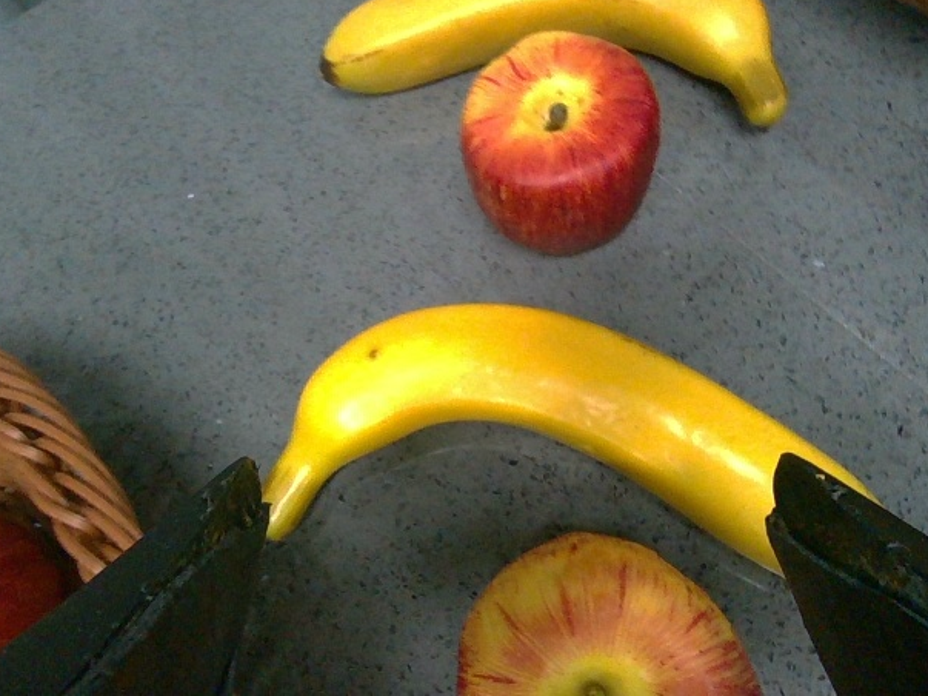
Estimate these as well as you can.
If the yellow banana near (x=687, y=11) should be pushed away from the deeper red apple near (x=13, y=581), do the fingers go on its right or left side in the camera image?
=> Left.
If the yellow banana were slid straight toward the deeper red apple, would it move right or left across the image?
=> Left.
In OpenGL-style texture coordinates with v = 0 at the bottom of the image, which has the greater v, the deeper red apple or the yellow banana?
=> The yellow banana.
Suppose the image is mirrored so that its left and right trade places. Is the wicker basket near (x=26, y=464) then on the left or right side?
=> Right.
